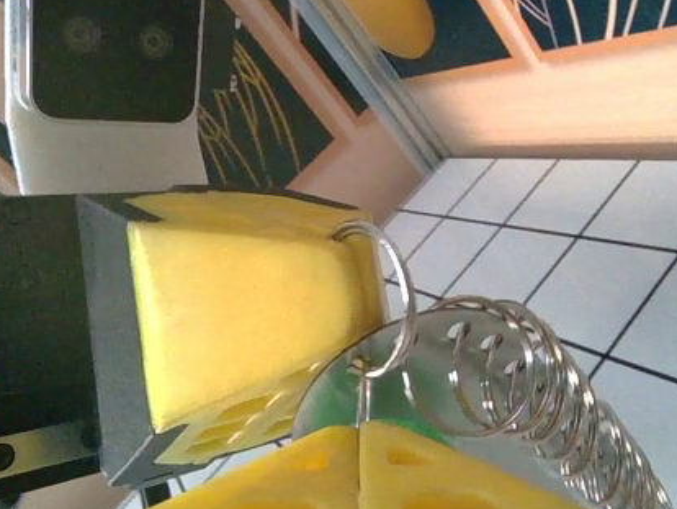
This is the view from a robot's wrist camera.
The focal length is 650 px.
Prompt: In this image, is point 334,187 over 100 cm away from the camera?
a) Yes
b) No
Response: b) No

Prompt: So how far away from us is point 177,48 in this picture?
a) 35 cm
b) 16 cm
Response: b) 16 cm

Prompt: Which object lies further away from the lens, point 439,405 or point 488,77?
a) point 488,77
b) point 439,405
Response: a) point 488,77

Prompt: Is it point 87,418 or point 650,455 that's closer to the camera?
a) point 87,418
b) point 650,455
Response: a) point 87,418

